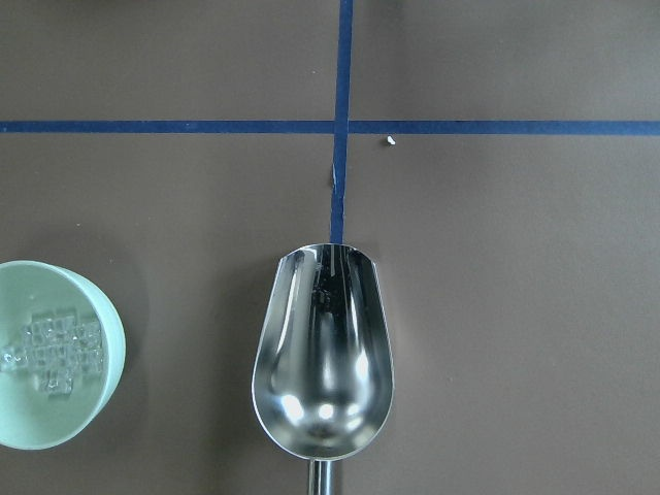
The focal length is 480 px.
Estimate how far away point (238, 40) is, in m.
0.37
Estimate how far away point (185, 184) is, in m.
0.38
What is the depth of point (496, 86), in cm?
34.6
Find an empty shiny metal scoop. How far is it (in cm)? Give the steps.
Position in the image: (322, 352)
Edge pixels: (254, 369), (391, 369)
Size in pixels = 391 − 254 = 137 px
Real size ≈ 9.6 cm
Distance = focal length × real size ÷ size in pixels = 480 × 9.6 ÷ 137 = 33.6 cm
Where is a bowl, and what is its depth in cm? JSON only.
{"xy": [52, 372], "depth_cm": 38.2}
